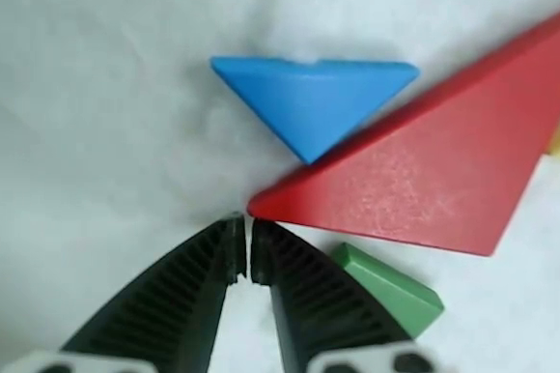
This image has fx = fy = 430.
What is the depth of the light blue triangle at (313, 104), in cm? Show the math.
Actual size: about 2.4 cm
Endpoints: (312, 162), (315, 62)
Apparent size = sqrt((315 - 312)^2 + (162 - 62)^2) = 100 px
Depth = focal length * actual size / apparent size = 430 * 2.4 / 100 = 10.3 cm
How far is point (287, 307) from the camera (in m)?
0.094
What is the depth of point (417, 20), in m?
0.104
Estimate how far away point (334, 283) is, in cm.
10.0
